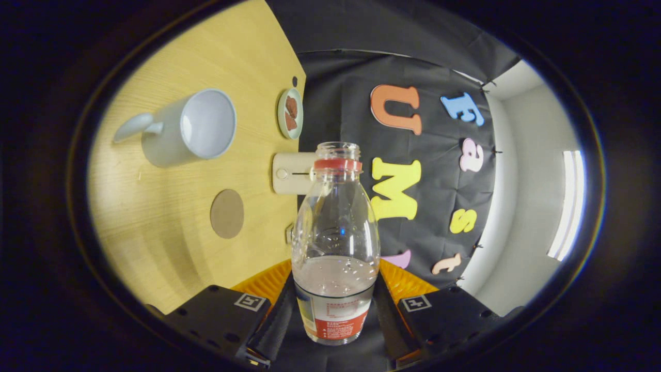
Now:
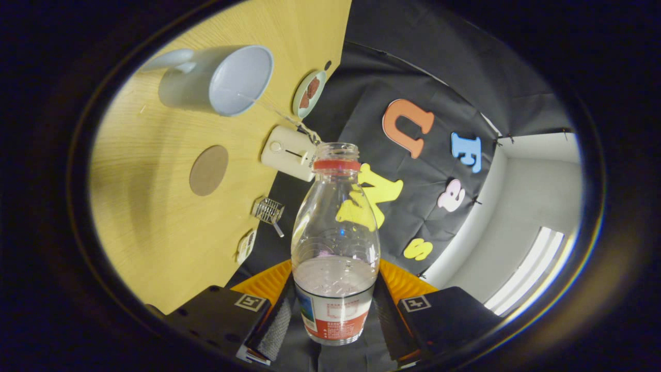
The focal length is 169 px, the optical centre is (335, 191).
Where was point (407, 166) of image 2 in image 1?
[415, 145]
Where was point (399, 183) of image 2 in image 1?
[416, 163]
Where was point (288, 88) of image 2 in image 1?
[267, 115]
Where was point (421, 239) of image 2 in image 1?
[462, 210]
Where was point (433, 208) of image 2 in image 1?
[459, 175]
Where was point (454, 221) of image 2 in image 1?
[485, 180]
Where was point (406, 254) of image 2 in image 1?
[452, 230]
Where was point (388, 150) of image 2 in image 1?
[391, 137]
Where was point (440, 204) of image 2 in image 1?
[464, 168]
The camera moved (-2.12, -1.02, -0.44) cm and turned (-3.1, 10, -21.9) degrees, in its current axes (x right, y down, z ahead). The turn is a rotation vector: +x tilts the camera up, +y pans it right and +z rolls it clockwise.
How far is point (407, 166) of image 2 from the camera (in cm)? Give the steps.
Match in image 1: (415, 145)
Lens distortion: too large to triangulate
Depth by eye ≈ 85.1 cm
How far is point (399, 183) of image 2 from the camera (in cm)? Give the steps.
Match in image 1: (416, 163)
Lens distortion: too large to triangulate
Depth by eye ≈ 87.3 cm
